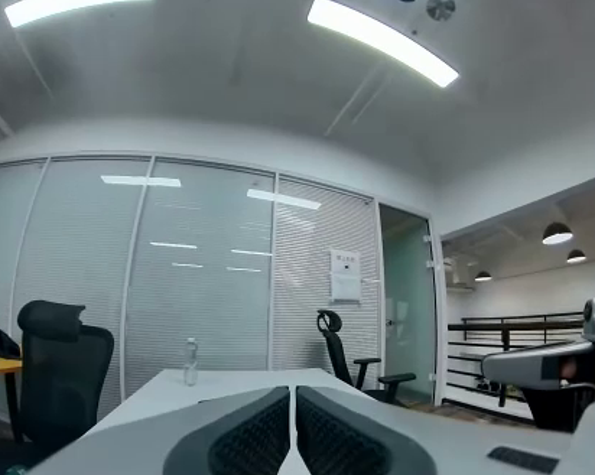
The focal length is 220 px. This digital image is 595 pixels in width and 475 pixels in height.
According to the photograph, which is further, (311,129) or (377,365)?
(311,129)

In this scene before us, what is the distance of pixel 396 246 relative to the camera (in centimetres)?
276.9

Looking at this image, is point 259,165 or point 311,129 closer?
point 259,165

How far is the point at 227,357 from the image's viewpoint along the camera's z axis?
4.466 feet

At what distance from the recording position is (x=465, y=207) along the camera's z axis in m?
2.415

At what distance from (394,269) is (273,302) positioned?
1.801 m

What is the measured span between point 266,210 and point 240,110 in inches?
46.50

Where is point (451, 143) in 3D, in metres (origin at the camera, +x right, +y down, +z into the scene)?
(2.143, -1.410, 2.733)

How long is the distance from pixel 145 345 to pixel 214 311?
565 mm

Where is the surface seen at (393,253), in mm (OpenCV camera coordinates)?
(1264, 178, 2756)

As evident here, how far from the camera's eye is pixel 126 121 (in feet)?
5.636

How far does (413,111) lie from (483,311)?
117.46 inches

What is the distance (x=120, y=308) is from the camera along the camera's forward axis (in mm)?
1220

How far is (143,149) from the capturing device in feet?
5.545

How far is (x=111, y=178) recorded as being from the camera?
150.5 cm

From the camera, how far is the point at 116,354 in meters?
1.093

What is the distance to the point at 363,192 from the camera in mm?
2313

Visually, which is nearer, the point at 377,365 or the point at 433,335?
the point at 377,365

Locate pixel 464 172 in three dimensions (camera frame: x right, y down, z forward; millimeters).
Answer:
(2154, -935, 2506)

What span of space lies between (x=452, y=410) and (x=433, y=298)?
1351mm

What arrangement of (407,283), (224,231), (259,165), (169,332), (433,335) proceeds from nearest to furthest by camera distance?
(169,332), (224,231), (259,165), (433,335), (407,283)

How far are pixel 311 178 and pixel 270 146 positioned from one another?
50.6cm

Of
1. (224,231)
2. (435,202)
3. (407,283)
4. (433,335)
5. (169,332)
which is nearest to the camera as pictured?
(169,332)
